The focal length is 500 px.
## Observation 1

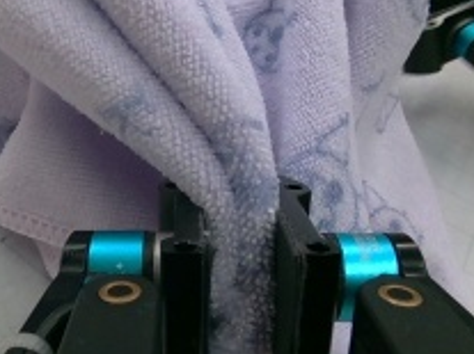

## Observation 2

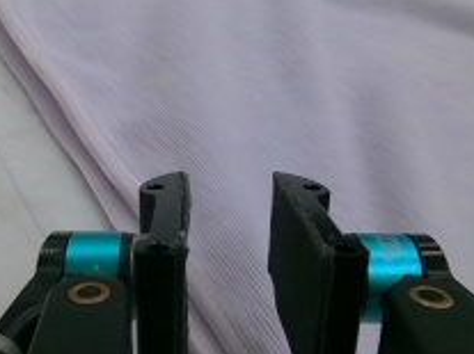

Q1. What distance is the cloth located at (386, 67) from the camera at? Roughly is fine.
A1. Approximately 10 in.

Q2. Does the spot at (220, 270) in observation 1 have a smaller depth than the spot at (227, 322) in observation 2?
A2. Yes.

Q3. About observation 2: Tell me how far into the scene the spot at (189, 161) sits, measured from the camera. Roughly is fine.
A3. Approximately 7 in.

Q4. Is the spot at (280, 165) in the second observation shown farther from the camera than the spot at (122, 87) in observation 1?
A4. Yes.

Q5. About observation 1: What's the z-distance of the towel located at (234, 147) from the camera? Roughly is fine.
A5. Approximately 4 in.

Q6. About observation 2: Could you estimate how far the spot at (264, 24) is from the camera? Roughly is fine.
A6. Approximately 10 in.

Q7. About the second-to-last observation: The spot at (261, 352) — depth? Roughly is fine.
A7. Approximately 4 in.

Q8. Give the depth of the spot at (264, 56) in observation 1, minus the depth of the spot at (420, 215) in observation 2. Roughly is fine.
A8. -2 in.

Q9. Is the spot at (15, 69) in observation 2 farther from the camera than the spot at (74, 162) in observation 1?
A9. Yes.

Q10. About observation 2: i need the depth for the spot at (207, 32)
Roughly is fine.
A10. Approximately 9 in.

